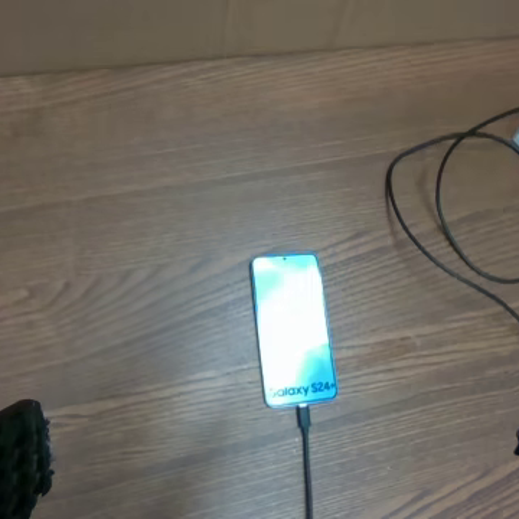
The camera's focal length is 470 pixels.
Q1. Operator question: is the phone to the gripper's left in this view?
A1. no

Q2. How far is it, along the gripper's heading, from the fingertips to the phone?
A2. approximately 35.5 cm

